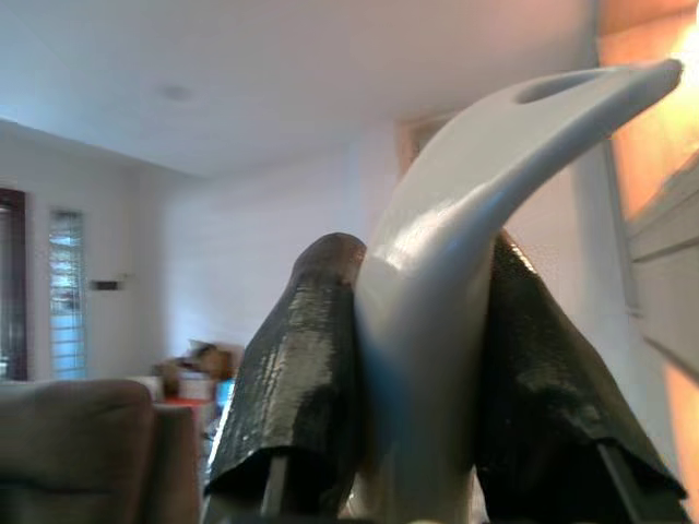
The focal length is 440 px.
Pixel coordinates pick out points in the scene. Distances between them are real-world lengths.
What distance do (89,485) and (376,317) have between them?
0.978m

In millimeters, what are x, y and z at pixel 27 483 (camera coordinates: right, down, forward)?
(-610, 436, 845)

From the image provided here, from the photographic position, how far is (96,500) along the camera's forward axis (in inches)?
31.48

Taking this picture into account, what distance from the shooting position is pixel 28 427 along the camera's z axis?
0.870 m

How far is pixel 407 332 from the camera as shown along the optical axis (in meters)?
0.060

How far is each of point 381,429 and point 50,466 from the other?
101.7 cm

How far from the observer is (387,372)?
0.205ft

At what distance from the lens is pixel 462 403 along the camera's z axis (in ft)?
0.208

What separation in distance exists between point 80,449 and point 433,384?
98.6 centimetres

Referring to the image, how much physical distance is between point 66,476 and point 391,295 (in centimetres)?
100.7

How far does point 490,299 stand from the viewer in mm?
65

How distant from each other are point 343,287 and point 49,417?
1.036 m

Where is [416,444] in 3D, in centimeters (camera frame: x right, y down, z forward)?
(1.0, 2.8, 6.5)

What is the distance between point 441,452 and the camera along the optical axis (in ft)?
0.217

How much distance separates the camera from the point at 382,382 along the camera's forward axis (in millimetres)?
63

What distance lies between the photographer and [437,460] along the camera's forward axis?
0.067 metres

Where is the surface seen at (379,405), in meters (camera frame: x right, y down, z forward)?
(0.005, 0.022, 0.064)
